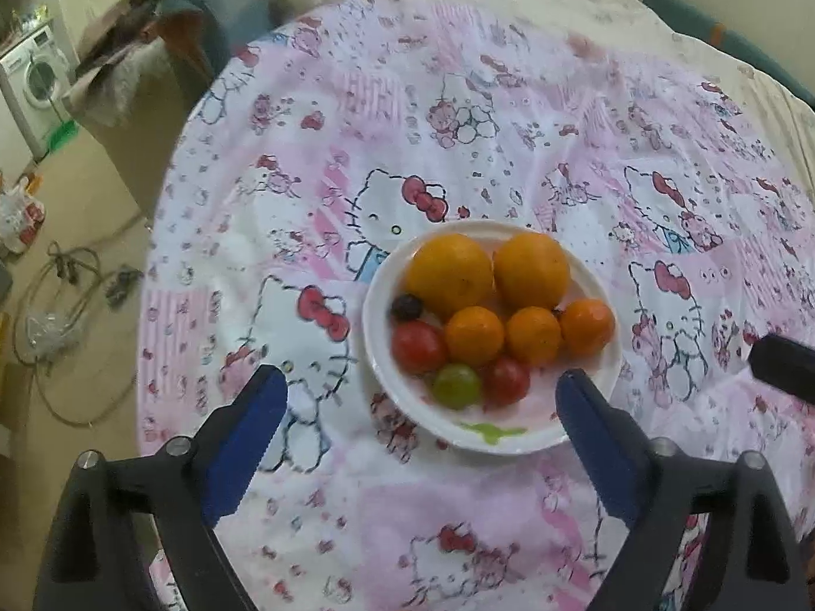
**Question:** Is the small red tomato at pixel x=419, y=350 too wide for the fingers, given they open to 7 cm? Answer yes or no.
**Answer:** no

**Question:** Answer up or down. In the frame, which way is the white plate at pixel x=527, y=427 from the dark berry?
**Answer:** down

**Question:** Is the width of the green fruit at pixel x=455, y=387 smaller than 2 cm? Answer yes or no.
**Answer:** no

